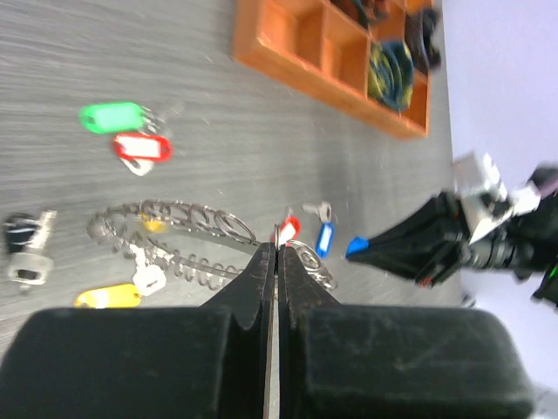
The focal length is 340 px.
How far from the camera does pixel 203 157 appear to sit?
1.095ft

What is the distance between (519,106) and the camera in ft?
2.193

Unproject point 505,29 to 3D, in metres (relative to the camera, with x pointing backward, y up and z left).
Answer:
(-0.671, 0.361, -0.449)

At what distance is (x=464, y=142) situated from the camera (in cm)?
74.3

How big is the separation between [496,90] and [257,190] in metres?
0.607

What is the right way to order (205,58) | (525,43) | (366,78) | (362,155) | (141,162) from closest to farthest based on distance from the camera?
1. (141,162)
2. (205,58)
3. (366,78)
4. (362,155)
5. (525,43)

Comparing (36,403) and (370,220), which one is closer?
(36,403)

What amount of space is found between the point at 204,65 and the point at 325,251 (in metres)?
0.260

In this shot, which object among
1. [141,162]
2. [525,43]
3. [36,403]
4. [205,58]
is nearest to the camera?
[36,403]

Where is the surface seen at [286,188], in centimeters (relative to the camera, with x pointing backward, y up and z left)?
(-40.6, 2.6, -0.9)

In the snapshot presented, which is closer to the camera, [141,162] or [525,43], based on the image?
[141,162]

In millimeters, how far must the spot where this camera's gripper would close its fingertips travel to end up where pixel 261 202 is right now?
234

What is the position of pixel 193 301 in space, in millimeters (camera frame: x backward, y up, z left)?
(-323, -86, 81)

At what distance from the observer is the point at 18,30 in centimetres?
23.9

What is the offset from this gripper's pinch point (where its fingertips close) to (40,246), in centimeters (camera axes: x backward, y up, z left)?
(-9.2, -0.8, 16.9)

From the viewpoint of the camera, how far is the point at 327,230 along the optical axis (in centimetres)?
44.4

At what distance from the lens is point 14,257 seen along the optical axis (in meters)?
0.231

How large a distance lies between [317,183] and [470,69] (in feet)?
1.728

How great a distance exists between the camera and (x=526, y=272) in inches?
14.23

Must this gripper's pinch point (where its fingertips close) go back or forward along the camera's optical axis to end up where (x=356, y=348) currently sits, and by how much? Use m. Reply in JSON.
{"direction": "back", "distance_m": 0.118}

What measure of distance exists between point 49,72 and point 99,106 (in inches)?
1.54

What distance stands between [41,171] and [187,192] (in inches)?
4.57

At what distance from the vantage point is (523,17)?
0.648 metres

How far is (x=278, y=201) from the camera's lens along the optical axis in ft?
1.302

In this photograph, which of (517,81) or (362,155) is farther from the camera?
(517,81)

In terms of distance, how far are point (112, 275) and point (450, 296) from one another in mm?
669

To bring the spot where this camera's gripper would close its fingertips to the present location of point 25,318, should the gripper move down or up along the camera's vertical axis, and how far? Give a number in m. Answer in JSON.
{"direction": "down", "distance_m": 0.058}
